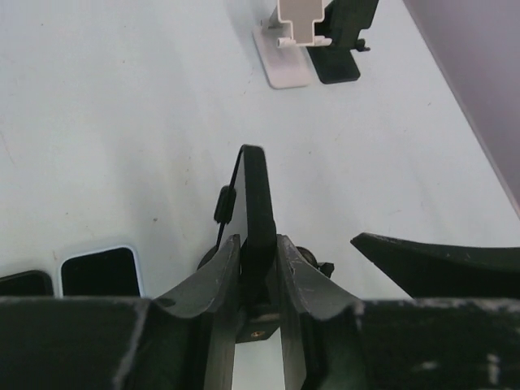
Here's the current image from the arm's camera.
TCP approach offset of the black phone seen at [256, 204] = 0.8 cm
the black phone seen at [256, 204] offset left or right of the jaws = 0.1 cm to the left
